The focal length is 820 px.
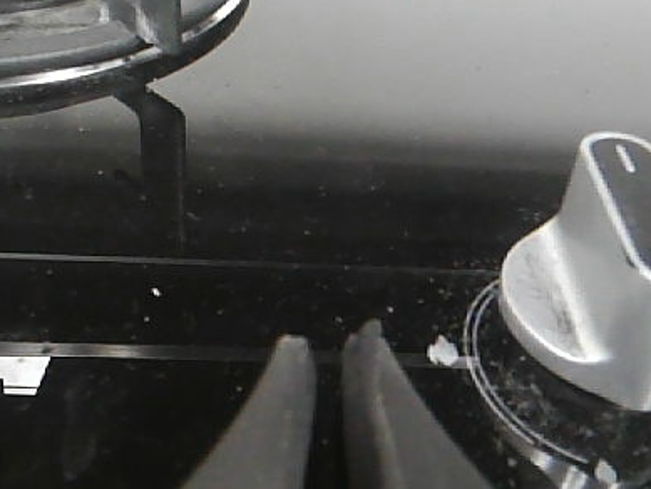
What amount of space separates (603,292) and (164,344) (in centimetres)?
8.3

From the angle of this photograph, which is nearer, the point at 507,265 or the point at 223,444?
the point at 223,444

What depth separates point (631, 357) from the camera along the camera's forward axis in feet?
0.46

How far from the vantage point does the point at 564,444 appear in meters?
0.15

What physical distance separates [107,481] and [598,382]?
84mm

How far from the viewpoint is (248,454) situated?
0.08m

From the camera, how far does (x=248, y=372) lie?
0.527 feet

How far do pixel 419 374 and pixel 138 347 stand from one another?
5.5 centimetres

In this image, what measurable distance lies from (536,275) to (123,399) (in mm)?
81

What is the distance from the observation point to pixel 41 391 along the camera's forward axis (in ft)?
0.51

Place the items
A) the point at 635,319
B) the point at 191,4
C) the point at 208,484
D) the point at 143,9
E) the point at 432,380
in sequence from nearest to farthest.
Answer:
the point at 208,484
the point at 635,319
the point at 432,380
the point at 143,9
the point at 191,4

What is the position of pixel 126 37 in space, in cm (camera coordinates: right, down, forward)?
(-5.9, -6.1, 24.0)

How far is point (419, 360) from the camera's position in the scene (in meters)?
0.16

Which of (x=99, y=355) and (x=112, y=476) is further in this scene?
(x=99, y=355)

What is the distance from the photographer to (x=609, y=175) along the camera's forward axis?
5.90 inches

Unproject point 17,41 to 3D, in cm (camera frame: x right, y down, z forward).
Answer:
(-8.7, -5.8, 23.1)

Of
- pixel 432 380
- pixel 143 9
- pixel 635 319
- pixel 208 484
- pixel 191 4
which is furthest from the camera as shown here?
pixel 191 4

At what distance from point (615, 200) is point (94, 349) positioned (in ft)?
0.33

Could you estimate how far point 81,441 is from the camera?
0.15 metres

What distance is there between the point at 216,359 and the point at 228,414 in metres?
0.01

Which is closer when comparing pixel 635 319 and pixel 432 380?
pixel 635 319

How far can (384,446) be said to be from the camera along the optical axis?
3.38 inches

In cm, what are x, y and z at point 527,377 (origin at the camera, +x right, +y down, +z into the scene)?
(3.9, 2.5, 16.0)
